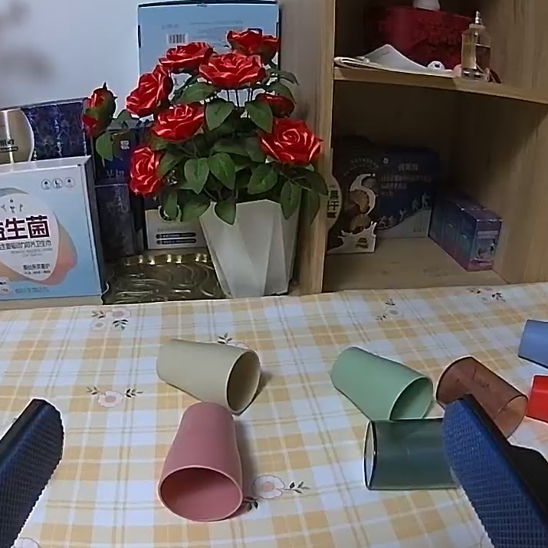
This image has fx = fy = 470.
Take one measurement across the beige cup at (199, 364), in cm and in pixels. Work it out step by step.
Physical span: about 12.5 cm
Endpoints: (159, 348), (260, 389)
Span in the image = sqrt((260 - 159)^2 + (389 - 348)^2) = 109 px
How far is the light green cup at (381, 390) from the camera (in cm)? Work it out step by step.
Physical span: about 6.9 cm
Endpoints: (371, 421), (393, 359)
Span in the image = sqrt((393 - 371)^2 + (421 - 359)^2) = 66 px
Depth = focal length * physical span / span in the image = 470 * 6.9 / 66 = 49.1 cm
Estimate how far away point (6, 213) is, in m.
0.71
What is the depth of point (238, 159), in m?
0.60
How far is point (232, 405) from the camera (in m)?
0.51
